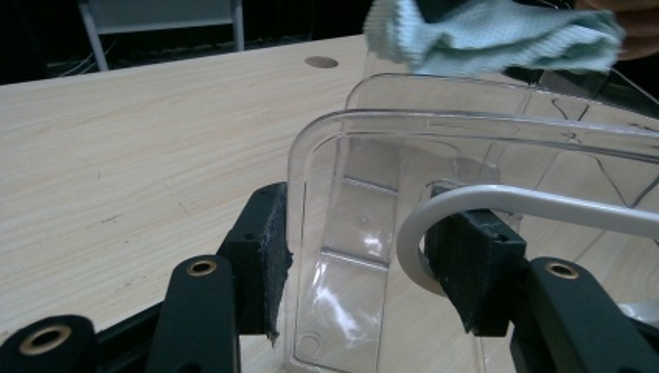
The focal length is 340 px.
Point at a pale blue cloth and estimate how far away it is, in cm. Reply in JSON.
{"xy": [493, 34], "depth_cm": 18.4}
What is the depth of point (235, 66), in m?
0.459
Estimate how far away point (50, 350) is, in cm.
5.0
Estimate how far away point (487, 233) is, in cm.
7.1
